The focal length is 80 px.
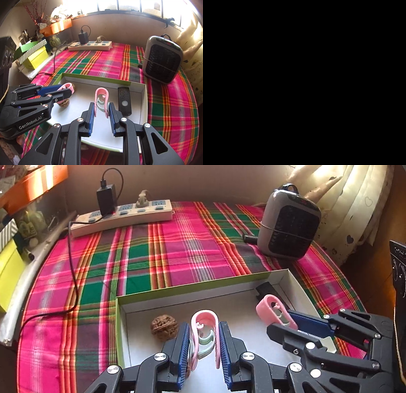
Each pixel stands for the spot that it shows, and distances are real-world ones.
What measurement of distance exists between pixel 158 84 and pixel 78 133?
0.811 feet

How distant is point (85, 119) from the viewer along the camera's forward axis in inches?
3.19

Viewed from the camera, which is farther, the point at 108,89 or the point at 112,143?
the point at 108,89

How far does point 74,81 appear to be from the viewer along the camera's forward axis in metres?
0.234

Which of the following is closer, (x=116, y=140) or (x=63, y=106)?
(x=116, y=140)

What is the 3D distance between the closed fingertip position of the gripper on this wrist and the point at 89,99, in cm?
7.0

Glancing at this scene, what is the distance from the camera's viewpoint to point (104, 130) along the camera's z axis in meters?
0.140

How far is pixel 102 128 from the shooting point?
0.144 meters

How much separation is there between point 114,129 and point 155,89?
0.622ft

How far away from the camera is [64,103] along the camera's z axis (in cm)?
16.8

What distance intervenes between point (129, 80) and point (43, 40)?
0.533 meters

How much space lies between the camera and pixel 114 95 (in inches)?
7.47

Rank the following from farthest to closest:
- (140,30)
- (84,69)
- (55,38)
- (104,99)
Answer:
1. (55,38)
2. (140,30)
3. (84,69)
4. (104,99)

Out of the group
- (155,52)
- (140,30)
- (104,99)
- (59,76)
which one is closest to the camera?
(104,99)

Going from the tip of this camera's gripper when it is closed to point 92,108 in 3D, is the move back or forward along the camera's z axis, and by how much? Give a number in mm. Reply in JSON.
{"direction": "back", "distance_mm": 25}

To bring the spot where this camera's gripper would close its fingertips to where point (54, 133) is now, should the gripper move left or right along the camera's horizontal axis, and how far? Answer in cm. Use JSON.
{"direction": "left", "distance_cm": 4.4}

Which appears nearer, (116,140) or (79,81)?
(116,140)

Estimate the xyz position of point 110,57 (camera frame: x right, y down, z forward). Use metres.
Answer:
(0.038, -0.116, 0.309)

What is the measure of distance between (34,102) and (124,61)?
0.296m

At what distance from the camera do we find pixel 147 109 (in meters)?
0.122

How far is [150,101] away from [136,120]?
6.6cm

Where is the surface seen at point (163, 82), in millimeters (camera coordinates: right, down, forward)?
(192, -8, 181)

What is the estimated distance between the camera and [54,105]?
7.33 inches

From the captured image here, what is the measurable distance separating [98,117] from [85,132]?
3.90 inches

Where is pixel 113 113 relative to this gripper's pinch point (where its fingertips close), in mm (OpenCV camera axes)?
(15, -2, -40)

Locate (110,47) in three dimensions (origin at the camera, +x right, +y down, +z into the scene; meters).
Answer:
(0.052, -0.193, 0.368)

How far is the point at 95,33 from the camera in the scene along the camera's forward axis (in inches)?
18.65
